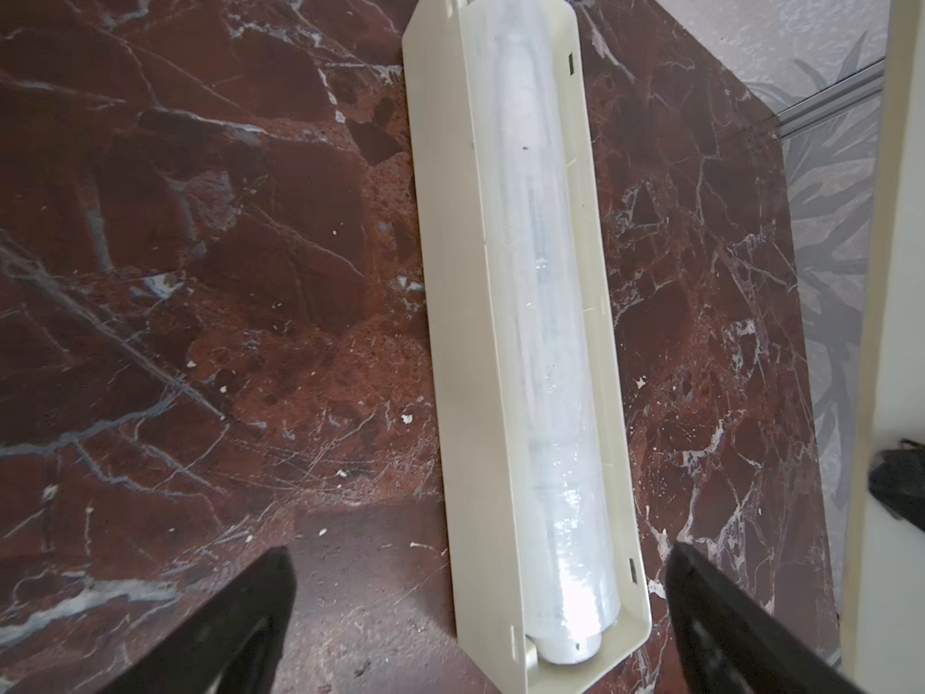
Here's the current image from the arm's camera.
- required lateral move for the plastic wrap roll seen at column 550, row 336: right
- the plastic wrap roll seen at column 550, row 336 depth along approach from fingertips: 10 cm
